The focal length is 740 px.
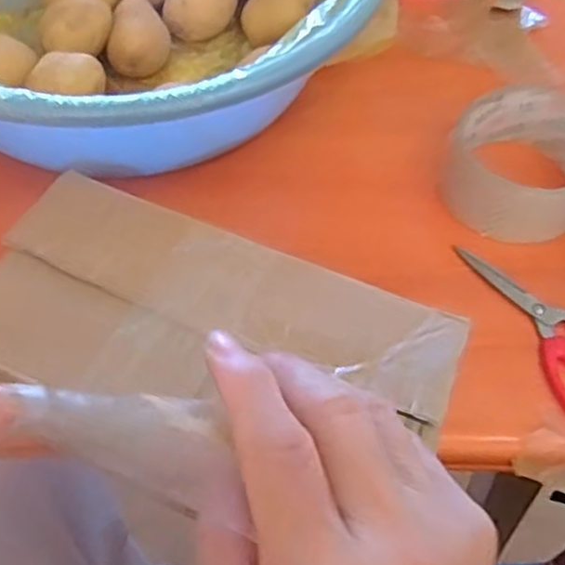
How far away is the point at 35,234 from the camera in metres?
0.336

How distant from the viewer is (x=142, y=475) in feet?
0.636

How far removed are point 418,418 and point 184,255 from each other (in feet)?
0.407

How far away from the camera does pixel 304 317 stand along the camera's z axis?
1.089 ft

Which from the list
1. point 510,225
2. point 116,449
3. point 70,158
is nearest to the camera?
point 116,449

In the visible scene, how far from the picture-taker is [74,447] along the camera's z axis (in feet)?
0.604

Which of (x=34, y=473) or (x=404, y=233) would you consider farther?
(x=34, y=473)

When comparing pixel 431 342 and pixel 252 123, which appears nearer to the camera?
pixel 431 342

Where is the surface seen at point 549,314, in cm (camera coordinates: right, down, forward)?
(14.6, 1.7, 42.1)

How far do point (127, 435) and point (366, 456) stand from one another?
2.51 inches

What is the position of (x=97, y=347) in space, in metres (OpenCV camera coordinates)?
(-0.079, 0.027, 0.311)

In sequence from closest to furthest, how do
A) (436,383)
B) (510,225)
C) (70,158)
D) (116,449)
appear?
(116,449)
(436,383)
(70,158)
(510,225)

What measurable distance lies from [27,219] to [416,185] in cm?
24.6

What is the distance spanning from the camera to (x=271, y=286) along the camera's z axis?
337 mm

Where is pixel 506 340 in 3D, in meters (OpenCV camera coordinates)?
(0.121, 0.031, 0.416)

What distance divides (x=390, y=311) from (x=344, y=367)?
0.037m

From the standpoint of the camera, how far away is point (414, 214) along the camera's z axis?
46.2 centimetres

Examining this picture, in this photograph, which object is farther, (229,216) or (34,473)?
(34,473)

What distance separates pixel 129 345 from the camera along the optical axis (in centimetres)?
31.4

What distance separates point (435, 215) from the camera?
0.462 metres

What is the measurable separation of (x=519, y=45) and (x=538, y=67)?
2.6 centimetres

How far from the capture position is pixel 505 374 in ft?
1.339

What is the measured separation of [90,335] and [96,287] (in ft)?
0.083
